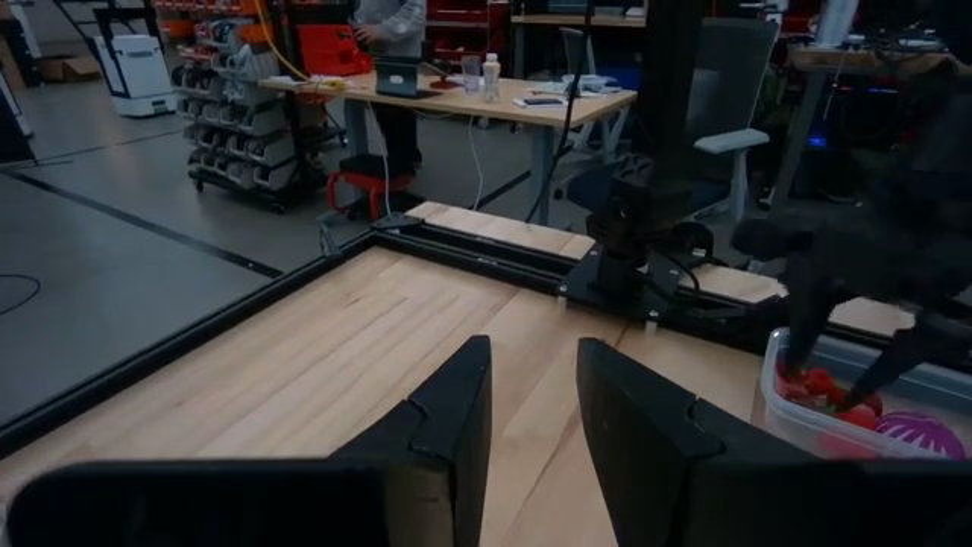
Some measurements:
The fingertips would draw even with the purple ribbed ball at (x=924, y=438) after a forward move of 8.3 inches.
To center on the purple ribbed ball at (x=924, y=438), the arm must translate right.
Going by the hand-eye camera, the hand must shift toward the purple ribbed ball at (x=924, y=438) down.
